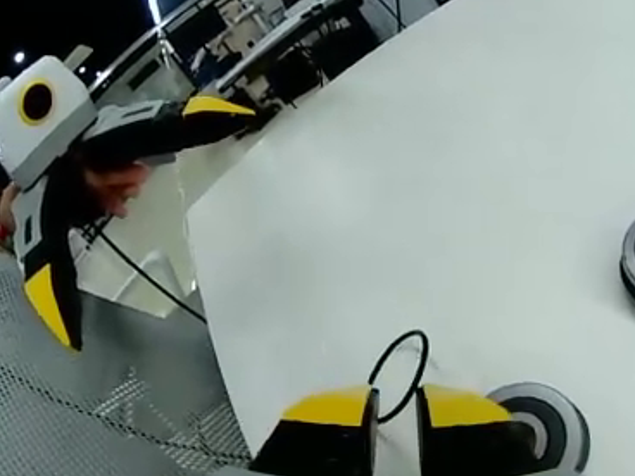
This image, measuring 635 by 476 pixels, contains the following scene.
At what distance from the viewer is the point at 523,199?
0.553 feet

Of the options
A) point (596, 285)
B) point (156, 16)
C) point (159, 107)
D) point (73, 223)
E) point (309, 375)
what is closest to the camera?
point (596, 285)

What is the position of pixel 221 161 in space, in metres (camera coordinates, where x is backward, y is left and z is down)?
(-3.570, 0.986, -0.753)

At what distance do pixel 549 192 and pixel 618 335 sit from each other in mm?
89

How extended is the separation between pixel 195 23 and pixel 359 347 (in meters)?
3.87

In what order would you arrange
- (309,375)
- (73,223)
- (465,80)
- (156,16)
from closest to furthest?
1. (309,375)
2. (73,223)
3. (465,80)
4. (156,16)

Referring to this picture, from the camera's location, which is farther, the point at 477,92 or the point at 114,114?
the point at 477,92

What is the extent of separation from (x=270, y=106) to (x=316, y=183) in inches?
146.76

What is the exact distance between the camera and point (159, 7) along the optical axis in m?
4.33

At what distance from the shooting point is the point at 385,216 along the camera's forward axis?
23.0 centimetres

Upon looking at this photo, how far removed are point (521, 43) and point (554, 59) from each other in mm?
66

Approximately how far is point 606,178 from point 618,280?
0.204 ft

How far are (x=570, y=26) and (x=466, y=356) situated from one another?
34.0 centimetres

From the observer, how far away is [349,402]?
95 mm

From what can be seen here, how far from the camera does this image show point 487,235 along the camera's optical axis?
0.17 m

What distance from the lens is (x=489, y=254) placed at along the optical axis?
161 mm

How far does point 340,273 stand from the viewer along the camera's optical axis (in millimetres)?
221

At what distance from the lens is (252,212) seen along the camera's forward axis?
361 mm

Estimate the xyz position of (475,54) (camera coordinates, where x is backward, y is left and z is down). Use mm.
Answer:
(-322, -159, -193)

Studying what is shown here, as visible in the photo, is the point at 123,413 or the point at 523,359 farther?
the point at 123,413

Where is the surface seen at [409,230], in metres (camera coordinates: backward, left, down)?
(-0.208, -0.053, -0.004)

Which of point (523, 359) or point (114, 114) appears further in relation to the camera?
point (114, 114)

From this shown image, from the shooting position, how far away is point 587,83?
190 millimetres
